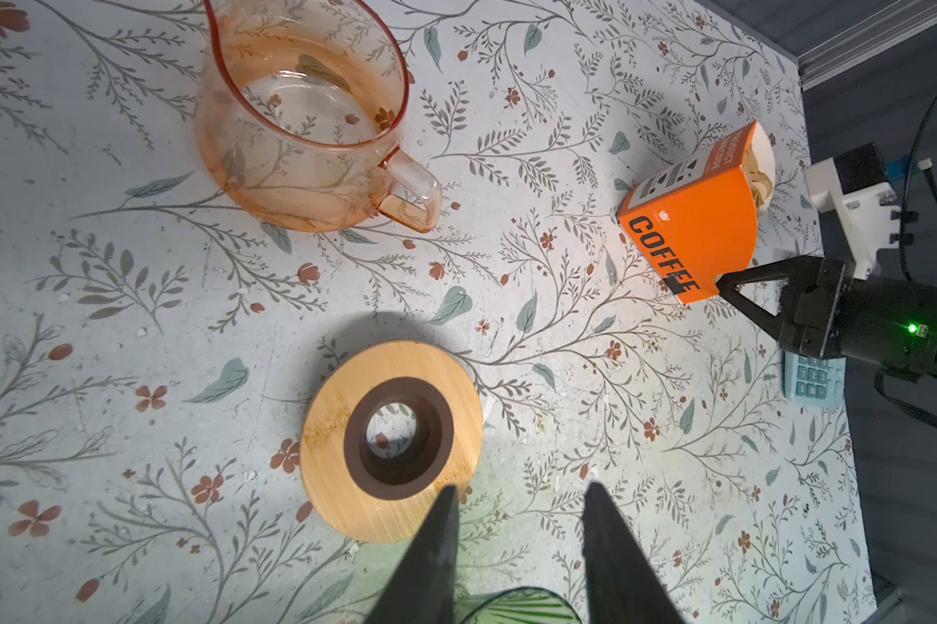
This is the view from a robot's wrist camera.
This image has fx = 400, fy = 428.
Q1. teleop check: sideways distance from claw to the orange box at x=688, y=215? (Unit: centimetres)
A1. Right 13.8cm.

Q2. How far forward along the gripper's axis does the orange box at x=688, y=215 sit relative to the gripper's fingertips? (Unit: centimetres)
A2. 24.4cm.

